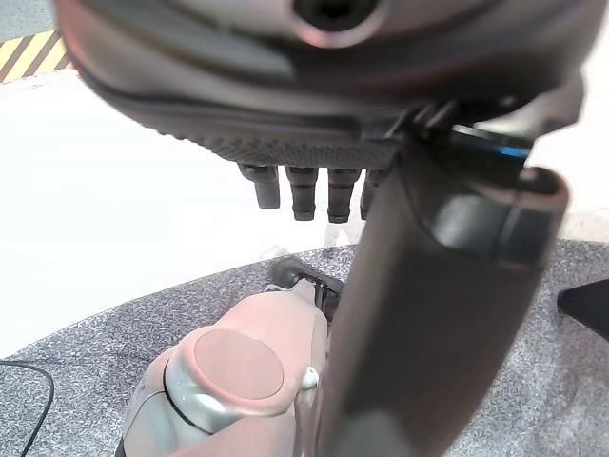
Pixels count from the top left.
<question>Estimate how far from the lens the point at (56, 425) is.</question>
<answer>about 498 mm</answer>
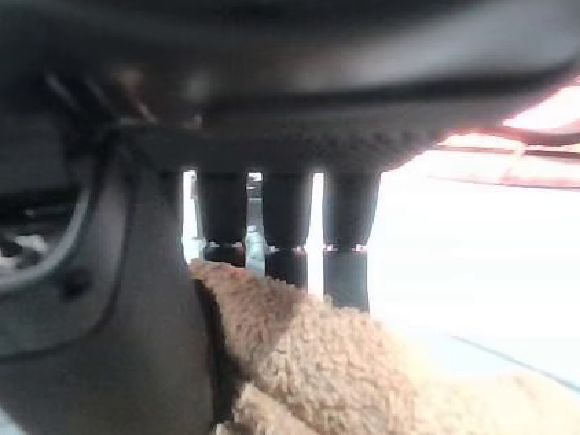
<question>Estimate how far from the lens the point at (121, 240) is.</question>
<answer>about 58 mm</answer>
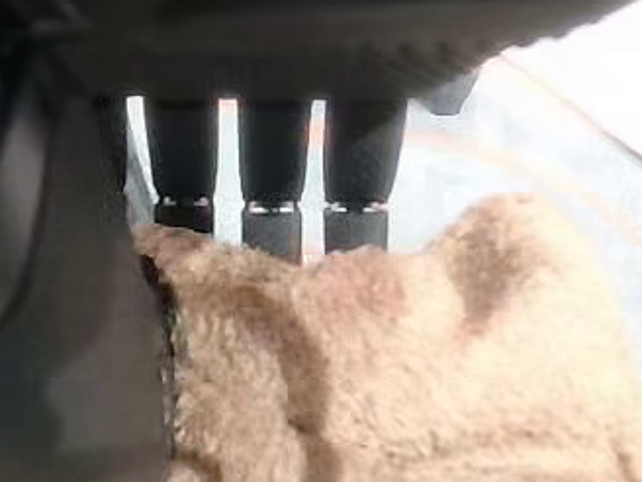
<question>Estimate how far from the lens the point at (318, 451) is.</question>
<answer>about 89 mm</answer>
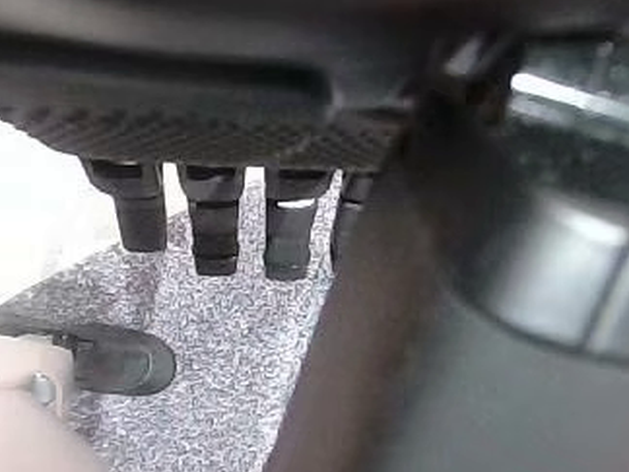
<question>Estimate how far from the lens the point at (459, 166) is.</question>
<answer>about 61 mm</answer>
